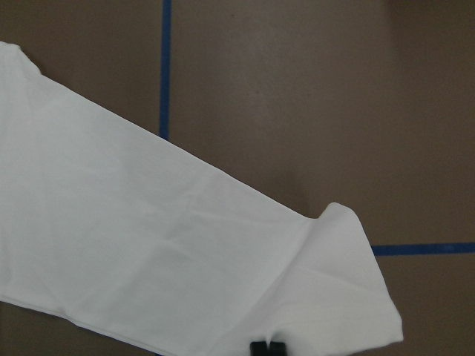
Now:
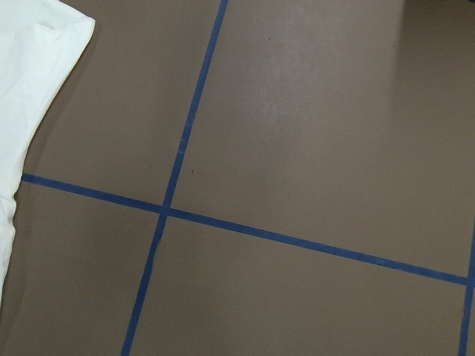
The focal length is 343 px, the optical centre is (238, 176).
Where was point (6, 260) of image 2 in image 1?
out of view
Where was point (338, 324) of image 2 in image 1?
[420, 341]
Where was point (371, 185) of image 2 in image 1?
[405, 155]
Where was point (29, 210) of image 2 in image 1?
out of view
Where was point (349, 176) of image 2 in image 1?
[374, 151]
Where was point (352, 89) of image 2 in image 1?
[346, 49]
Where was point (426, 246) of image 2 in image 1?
out of view
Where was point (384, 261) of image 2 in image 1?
[451, 244]
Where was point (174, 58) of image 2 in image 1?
[124, 67]
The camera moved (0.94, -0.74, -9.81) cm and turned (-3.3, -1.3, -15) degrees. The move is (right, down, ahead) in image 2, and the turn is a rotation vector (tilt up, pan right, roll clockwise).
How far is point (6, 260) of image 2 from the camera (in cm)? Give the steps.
Match in image 1: out of view, so can't triangulate
Estimated depth ≈ 40.4 cm
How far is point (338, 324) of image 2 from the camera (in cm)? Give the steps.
Match in image 1: (420, 341)
Lens distortion: small
Corrected for the turn = (420, 341) rotated by (3.3, 1.3, 15) degrees = (379, 360)
Parallax in x = 379 - 338 = 41 px
Pixels from centre = 379 - 238 = 141 px
Depth = (focal length * move right - pixels from centre * move ahead) / parallax = (343 * 0.94 - 141 * (-9.81)) / 41 = (322.42 - (-1383.21)) / 41 = 1705.63 / 41 = 41.6 cm
